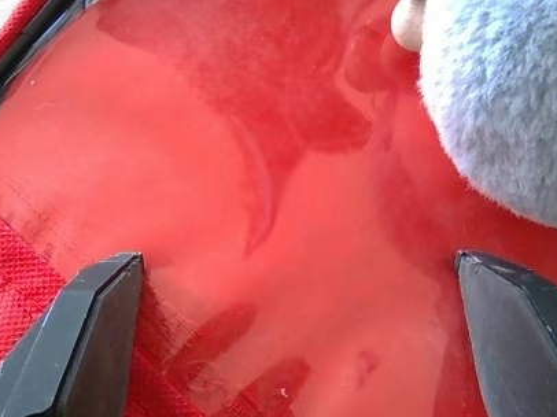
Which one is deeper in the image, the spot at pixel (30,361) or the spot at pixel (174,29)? The spot at pixel (174,29)
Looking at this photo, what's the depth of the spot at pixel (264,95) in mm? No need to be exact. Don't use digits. One hundred thirty-nine millimetres
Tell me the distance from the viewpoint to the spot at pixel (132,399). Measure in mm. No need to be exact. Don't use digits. One hundred ten millimetres
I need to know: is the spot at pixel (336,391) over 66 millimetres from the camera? Yes
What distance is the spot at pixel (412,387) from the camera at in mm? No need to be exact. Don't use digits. One hundred thirteen millimetres
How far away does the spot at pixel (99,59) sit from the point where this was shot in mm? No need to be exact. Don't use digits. One hundred forty-three millimetres
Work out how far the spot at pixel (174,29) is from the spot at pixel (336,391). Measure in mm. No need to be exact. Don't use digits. One hundred one millimetres
